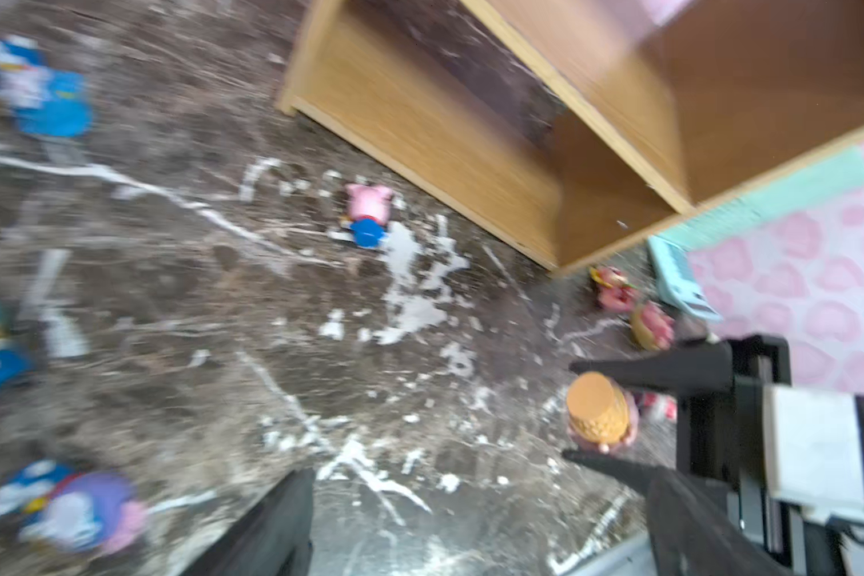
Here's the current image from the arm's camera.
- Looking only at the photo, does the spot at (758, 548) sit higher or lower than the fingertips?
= lower
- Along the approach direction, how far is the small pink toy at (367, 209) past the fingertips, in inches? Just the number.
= 9.0
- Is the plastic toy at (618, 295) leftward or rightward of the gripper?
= right
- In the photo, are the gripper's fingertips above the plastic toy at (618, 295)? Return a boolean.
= false
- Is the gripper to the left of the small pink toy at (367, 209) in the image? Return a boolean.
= false
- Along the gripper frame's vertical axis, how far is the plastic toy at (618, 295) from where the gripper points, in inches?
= down: 6.1
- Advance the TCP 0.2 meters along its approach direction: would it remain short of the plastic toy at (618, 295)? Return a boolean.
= true
